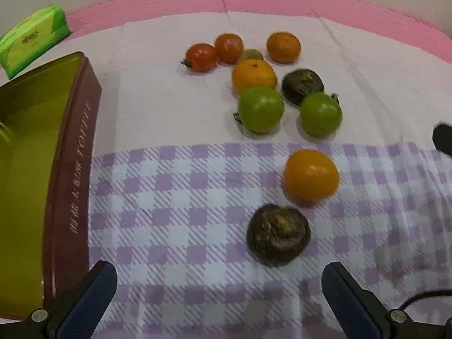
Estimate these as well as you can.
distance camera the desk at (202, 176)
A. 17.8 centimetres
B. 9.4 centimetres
A
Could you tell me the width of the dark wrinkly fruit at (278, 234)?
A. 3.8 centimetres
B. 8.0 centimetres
A
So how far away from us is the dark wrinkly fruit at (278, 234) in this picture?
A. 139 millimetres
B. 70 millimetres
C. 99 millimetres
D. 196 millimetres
A
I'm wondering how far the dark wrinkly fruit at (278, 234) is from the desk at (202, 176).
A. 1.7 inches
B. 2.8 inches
B
